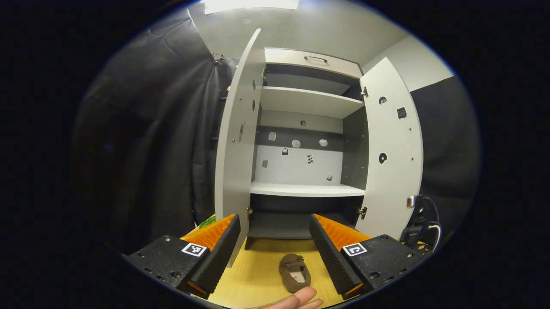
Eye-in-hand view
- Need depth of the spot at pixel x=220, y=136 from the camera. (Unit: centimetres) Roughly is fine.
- 21 centimetres
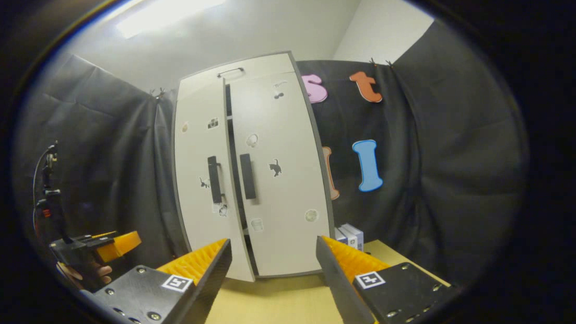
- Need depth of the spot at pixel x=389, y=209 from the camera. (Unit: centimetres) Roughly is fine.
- 83 centimetres
